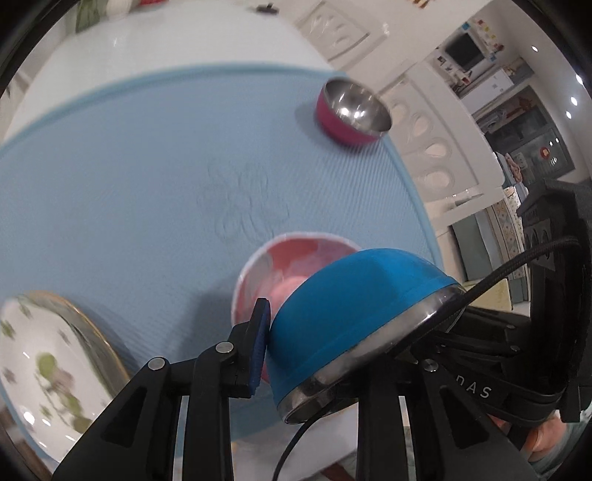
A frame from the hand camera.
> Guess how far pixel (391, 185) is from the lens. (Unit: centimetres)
32.5 cm.
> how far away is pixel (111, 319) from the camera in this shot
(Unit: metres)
0.154 m.
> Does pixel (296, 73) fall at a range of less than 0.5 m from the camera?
Yes.
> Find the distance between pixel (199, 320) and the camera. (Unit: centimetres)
18.7 cm.
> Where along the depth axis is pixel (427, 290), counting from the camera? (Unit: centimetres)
7.2 cm.
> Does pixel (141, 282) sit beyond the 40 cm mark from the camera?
No.
